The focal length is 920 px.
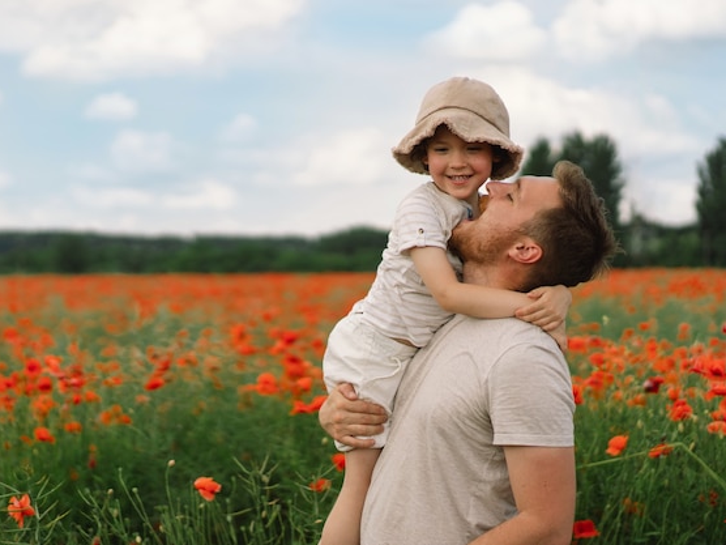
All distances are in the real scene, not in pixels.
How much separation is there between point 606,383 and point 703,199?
2374 cm

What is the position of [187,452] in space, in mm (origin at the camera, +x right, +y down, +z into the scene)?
(-756, 776, 3979)

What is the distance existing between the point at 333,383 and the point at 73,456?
1774mm

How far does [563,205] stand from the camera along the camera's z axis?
6.55 feet

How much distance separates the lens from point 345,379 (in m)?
2.33

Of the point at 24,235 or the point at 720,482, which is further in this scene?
the point at 24,235

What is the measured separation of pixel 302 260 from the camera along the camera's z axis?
24992 millimetres

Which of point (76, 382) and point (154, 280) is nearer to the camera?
point (76, 382)

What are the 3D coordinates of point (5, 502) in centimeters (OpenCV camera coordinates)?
(-129, 83, 335)

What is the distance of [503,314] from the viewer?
2.01 meters

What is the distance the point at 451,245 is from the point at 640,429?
1.54 m

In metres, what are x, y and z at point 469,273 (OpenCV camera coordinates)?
(0.25, 0.00, 2.16)

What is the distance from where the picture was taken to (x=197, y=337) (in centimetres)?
570

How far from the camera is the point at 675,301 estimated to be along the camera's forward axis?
26.8 feet

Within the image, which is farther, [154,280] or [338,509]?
[154,280]

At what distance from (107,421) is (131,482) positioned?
337mm

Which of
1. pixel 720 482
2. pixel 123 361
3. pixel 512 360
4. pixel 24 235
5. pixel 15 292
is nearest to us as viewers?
pixel 512 360

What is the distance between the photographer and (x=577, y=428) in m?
3.39

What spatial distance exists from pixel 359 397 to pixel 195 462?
5.93 feet

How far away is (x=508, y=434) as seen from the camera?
188 cm

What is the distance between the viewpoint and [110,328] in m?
7.91

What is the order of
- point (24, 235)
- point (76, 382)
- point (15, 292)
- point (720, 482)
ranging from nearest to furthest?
point (720, 482) < point (76, 382) < point (15, 292) < point (24, 235)

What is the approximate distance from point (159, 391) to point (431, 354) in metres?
2.47
